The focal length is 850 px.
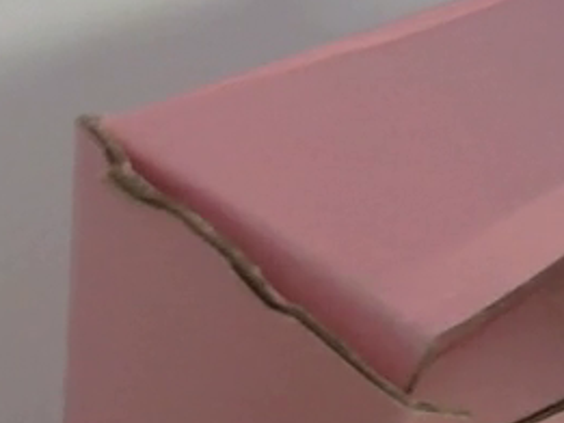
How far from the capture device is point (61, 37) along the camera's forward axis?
7.82 inches

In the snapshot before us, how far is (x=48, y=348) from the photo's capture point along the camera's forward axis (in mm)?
159

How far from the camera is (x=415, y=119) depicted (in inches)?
3.07

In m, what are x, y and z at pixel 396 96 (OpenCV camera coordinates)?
(0.010, -0.010, 0.080)

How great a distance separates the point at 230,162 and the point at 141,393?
2.5 cm

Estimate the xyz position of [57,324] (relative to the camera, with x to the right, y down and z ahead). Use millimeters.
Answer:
(-44, 22, 162)

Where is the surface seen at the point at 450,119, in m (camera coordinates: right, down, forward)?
(0.015, -0.008, 0.079)

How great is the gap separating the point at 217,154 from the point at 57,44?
14.0 cm

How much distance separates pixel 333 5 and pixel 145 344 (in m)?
0.19

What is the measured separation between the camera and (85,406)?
89 mm

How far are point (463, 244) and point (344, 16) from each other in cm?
19.4

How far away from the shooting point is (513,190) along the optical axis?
0.07m

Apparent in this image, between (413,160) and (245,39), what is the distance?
161 millimetres

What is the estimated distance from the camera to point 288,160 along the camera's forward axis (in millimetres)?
71

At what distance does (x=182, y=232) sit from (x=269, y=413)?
0.02 m

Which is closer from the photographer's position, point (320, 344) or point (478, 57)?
point (320, 344)

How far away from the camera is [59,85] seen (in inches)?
7.54

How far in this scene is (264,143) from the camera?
72mm

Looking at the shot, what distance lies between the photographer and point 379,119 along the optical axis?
0.253ft
